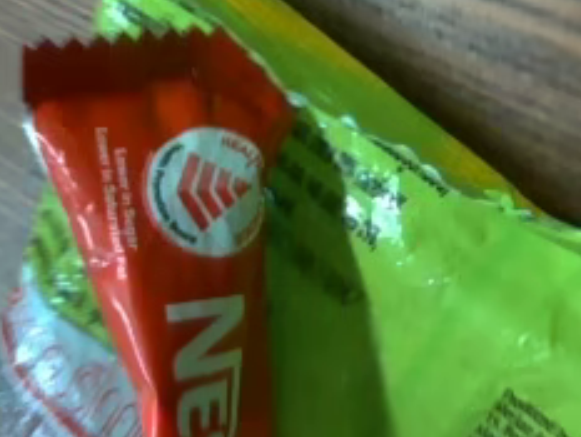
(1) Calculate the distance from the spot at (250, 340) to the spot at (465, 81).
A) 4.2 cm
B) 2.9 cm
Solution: A
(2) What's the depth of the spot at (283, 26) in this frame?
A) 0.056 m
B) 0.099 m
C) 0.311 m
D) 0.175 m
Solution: B
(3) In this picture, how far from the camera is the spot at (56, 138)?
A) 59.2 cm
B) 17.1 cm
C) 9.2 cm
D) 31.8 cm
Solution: C
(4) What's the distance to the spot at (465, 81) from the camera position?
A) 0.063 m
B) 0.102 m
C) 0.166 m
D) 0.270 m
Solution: B
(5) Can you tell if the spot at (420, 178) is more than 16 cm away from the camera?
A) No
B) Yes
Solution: A
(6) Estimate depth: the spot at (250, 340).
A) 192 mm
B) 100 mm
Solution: B
